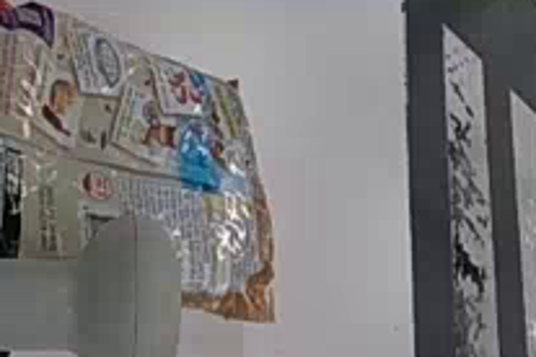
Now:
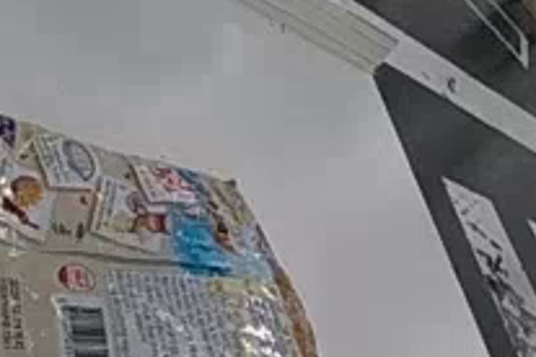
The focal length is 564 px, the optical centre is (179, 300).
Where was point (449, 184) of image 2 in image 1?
[447, 35]
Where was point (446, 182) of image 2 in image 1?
[445, 31]
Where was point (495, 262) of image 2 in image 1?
[463, 129]
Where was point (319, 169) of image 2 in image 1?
[319, 64]
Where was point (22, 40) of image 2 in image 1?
out of view
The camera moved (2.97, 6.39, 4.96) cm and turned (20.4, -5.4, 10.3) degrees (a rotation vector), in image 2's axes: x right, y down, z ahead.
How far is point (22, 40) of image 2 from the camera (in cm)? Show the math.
Same point in image 1: out of view, so can't triangulate
Estimated depth ≈ 37.1 cm
